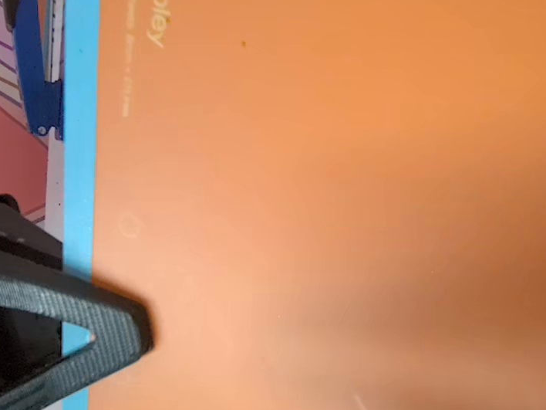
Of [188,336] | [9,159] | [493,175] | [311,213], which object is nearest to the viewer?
[493,175]

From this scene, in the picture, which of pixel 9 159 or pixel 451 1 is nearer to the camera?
pixel 451 1

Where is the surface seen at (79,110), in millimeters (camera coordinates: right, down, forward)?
(-52, -23, 153)

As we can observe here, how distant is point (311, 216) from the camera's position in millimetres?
120

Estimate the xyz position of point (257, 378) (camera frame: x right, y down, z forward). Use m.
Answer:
(-0.004, 0.044, 0.138)

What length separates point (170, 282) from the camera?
0.15m

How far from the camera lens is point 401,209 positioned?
0.346 ft

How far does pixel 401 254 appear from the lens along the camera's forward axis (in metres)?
0.11

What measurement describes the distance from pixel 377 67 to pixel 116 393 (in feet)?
0.42

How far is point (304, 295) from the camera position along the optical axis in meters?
0.12

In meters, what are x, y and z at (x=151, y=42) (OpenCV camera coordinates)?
(-0.029, -0.036, 0.138)

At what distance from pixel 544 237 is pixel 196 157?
85 millimetres

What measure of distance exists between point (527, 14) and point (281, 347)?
0.290 ft

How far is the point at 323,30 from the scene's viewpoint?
110mm

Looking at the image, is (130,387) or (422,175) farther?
(130,387)

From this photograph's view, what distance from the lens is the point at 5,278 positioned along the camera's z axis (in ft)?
0.52

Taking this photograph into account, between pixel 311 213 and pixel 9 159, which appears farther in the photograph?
pixel 9 159

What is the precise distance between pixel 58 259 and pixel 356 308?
113 millimetres

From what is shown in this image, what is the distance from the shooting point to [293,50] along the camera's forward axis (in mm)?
116

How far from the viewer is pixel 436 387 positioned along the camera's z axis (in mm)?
104

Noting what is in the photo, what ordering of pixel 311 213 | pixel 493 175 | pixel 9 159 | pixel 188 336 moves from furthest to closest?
1. pixel 9 159
2. pixel 188 336
3. pixel 311 213
4. pixel 493 175

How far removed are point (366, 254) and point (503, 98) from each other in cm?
4.1

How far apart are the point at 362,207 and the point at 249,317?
0.04m
